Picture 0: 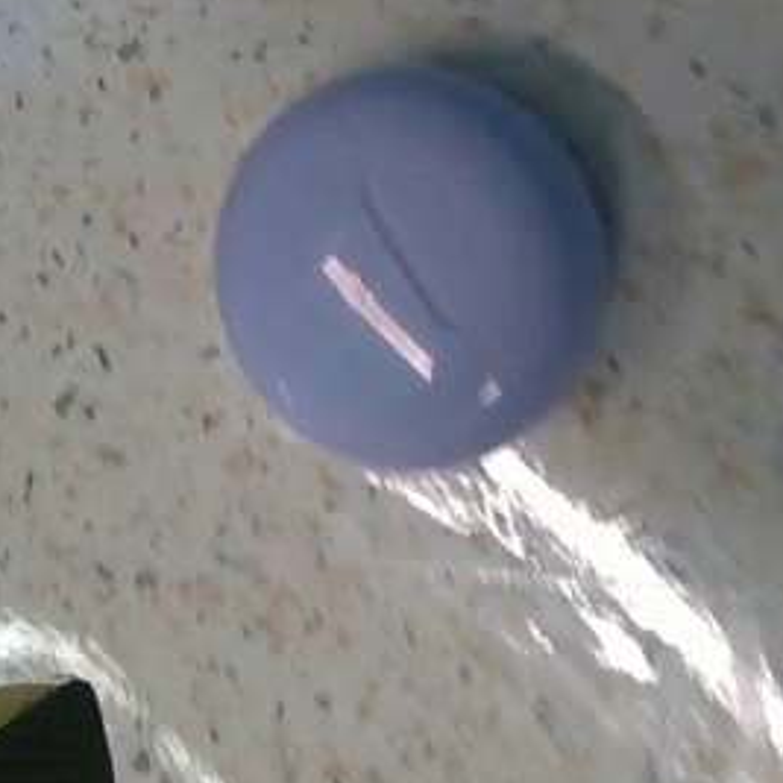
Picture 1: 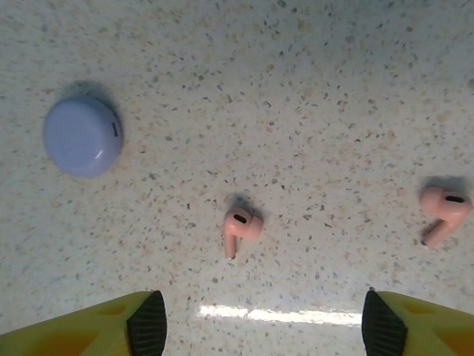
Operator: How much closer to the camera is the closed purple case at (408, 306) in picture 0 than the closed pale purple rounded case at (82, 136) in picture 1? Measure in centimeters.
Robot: 7.7cm
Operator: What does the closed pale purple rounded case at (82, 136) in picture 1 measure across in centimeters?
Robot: around 4.8cm
